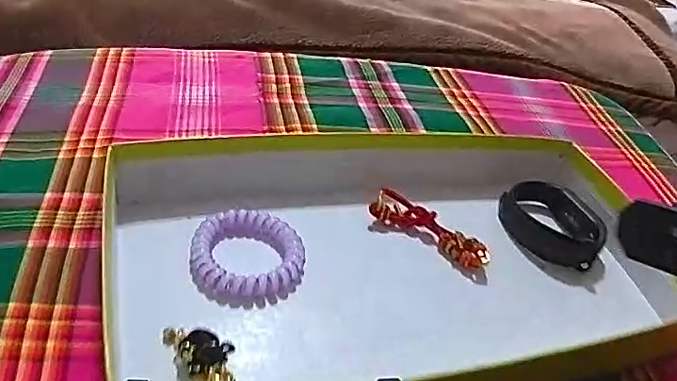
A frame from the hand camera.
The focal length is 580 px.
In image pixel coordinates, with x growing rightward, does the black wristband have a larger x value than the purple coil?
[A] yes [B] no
[A]
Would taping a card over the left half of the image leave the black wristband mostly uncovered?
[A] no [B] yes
[B]
